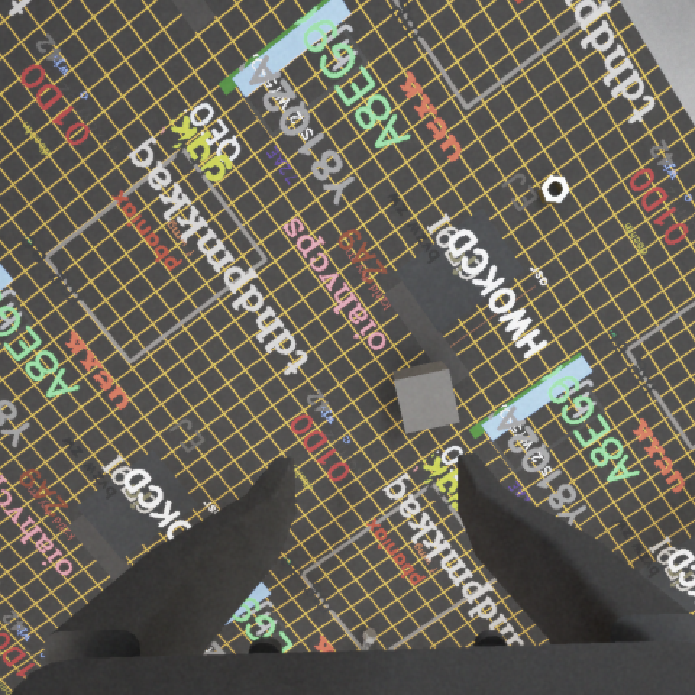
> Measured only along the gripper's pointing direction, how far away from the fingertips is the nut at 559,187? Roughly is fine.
Approximately 15 cm.
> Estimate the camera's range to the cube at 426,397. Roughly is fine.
26 cm from the camera.
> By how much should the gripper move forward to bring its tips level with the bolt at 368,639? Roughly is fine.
Something like 14 cm.
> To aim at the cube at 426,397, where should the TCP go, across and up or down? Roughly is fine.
3 cm right and 0 cm up, then it's aligned.
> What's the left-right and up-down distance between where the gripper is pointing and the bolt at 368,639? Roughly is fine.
I'd say 1 cm left and 19 cm down.
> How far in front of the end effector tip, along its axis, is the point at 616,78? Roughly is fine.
15 cm in the pointing direction.
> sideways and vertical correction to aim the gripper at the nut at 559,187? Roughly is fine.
13 cm right and 14 cm up to line up with the nut at 559,187.
